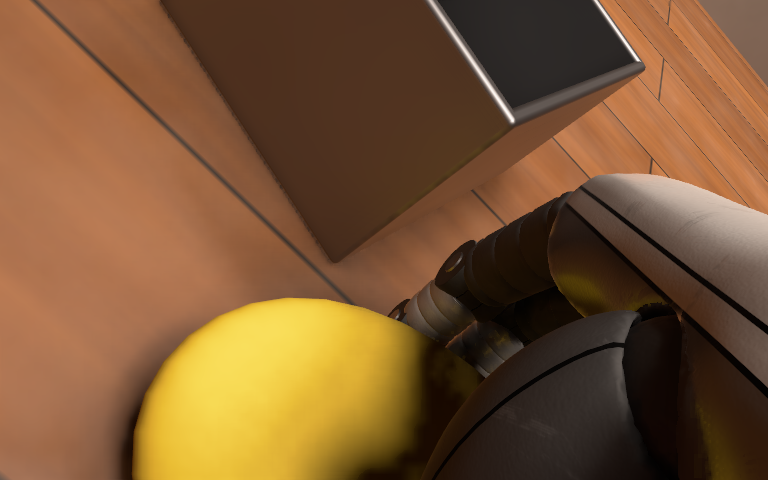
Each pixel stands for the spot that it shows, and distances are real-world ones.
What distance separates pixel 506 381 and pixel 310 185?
12.9 centimetres

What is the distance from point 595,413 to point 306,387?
0.07 meters

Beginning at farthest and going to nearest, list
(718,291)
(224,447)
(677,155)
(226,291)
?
(677,155)
(226,291)
(224,447)
(718,291)

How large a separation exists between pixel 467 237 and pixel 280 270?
97mm

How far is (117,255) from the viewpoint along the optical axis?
16.7cm

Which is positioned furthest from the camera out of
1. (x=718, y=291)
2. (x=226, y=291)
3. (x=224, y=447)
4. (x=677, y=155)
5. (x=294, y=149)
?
(x=677, y=155)

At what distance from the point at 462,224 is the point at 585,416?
19.5 centimetres

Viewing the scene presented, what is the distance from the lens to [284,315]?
0.15 m

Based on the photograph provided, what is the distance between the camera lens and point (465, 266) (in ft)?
0.54

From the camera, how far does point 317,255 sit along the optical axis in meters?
0.21

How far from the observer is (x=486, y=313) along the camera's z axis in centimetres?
16.9

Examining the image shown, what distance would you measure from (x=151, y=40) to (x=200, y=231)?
0.226ft

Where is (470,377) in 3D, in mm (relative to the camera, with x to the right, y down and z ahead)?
(22, 35, 169)

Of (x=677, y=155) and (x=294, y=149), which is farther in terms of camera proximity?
(x=677, y=155)

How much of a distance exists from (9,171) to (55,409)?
0.196 ft

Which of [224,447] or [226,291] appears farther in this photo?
[226,291]

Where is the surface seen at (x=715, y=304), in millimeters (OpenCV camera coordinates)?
(38, 7, 76)

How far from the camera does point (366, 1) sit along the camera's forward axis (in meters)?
0.17

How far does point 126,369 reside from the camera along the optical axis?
155 mm

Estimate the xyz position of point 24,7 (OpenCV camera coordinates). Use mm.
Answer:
(-101, -65, 185)

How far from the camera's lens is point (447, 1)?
0.30 metres

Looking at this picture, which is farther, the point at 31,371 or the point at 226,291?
the point at 226,291

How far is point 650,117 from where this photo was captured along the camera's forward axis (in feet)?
1.64
